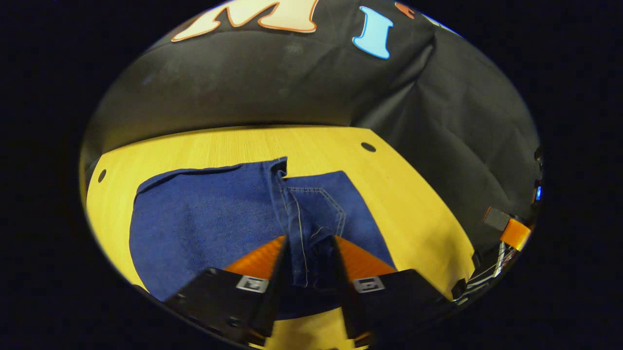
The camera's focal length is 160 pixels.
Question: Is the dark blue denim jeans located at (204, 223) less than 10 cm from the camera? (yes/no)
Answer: No

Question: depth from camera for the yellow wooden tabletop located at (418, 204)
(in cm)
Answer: 34.1 cm

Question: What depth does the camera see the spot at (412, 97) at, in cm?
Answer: 44.0 cm

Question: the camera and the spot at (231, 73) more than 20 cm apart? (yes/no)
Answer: Yes

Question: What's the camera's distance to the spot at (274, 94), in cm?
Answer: 33.7 cm

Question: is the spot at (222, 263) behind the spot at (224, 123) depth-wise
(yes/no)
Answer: No

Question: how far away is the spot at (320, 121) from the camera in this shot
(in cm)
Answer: 48.2 cm

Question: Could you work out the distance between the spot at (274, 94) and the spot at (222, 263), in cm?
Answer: 41.3 cm

